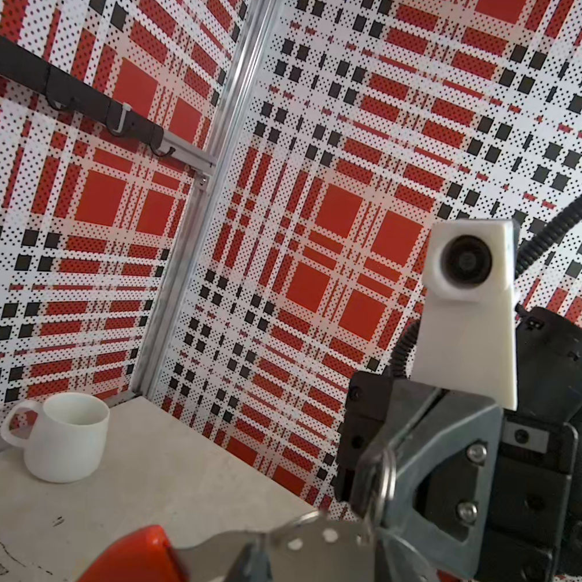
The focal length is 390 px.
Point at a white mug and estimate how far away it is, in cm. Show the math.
Position in the image: (67, 439)
Opposite edges: (0, 427), (105, 444)
Span in pixels = √((105 - 0)² + (444 - 427)²) = 106 px
Real span ≈ 14.4 cm
Distance = focal length × real span / span in pixels = 390 × 14.4 / 106 = 53.0 cm
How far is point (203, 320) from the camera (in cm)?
81.7
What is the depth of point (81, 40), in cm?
44.4
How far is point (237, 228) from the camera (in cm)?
76.4
